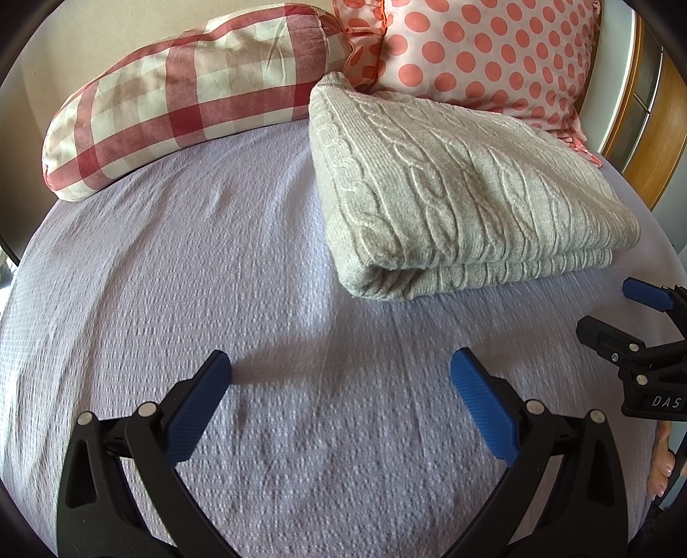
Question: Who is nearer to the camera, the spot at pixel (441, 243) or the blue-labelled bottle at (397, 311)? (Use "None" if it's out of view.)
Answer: None

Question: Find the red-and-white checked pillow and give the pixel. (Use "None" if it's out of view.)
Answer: (180, 86)

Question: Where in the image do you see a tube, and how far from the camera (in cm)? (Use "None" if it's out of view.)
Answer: None

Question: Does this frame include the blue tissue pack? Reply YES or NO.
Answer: NO

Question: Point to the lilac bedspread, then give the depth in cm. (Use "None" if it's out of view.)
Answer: (194, 265), 14.5 cm

